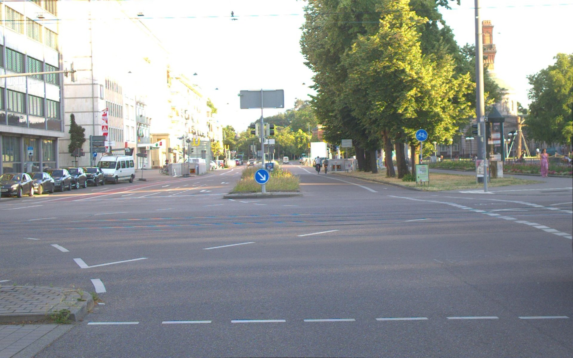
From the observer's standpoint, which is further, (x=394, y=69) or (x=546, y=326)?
(x=394, y=69)

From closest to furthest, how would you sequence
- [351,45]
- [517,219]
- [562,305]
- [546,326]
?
1. [546,326]
2. [562,305]
3. [517,219]
4. [351,45]

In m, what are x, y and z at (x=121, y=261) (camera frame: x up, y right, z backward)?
(-1.33, -2.55, -15.95)

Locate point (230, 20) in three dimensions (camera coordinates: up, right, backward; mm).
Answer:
(4344, -1519, -28773)

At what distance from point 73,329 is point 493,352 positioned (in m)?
3.88

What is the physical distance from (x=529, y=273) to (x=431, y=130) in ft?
126

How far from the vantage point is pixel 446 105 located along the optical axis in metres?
58.0

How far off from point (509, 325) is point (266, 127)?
36760mm

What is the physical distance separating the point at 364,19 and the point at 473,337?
6377 centimetres

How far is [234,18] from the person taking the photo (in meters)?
26.5

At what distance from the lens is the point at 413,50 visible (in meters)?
57.8

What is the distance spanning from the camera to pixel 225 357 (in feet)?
27.1

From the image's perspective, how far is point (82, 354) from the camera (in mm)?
8407

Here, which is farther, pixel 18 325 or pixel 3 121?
pixel 3 121

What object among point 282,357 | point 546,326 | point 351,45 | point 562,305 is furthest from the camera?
point 351,45

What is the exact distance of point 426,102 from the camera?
60332 mm

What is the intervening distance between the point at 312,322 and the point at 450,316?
1.44 metres

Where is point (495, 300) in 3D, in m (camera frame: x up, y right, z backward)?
(-1.40, 2.37, -11.47)

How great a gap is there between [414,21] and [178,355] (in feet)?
173

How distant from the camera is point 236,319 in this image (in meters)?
10.2

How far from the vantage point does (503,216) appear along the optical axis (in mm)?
24097

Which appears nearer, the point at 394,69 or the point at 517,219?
the point at 517,219

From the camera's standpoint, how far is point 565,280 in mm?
13153
